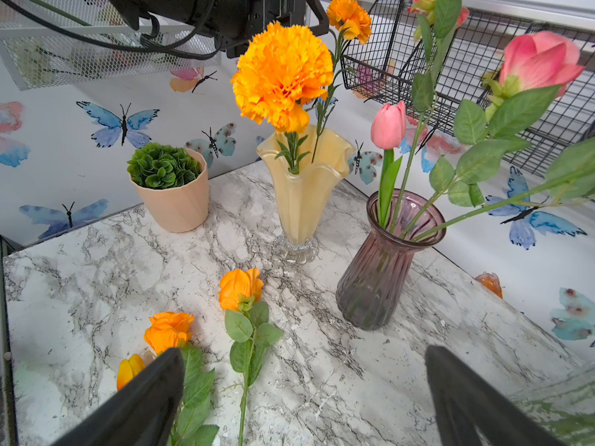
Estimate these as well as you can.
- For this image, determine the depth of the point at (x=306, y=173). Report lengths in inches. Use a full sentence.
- The point at (x=306, y=173) is at a depth of 13.3 in.
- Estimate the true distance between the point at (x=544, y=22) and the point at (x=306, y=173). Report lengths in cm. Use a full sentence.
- The distance of the point at (x=544, y=22) from the point at (x=306, y=173) is about 36.4 cm.
